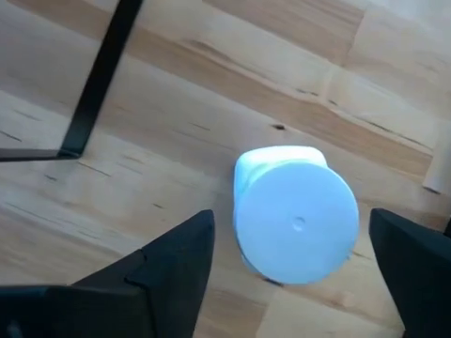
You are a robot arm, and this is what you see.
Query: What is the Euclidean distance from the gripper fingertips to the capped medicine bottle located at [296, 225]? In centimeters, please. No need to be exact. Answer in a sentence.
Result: It measures 2 centimetres.
